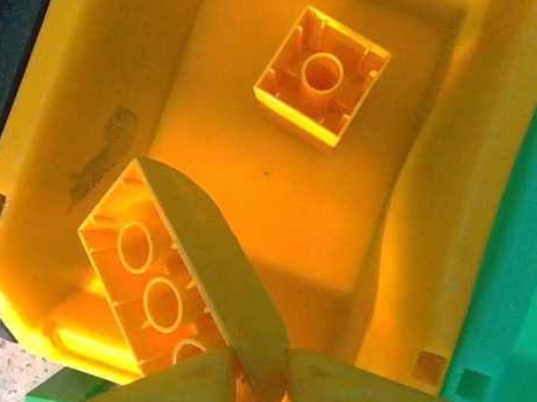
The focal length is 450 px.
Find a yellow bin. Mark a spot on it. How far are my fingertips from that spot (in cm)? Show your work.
Where the fingertips would meet: pixel (260, 371), depth ≈ 9.3 cm
Yellow bin: pixel (362, 233), depth ≈ 17.9 cm
Forward = object depth - fingertip depth = 17.9 - 9.3 = 8.6 cm
Right of the fingertips ≈ 4.2 cm
Down from the fingertips ≈ -2.3 cm
Straight-line distance = √(forward² + right² + down²) = √(8.6² + 4.2² + (-2.3)²) = 9.8 cm
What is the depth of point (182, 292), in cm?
10.4
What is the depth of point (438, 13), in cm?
16.6
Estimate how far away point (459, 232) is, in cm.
10.6
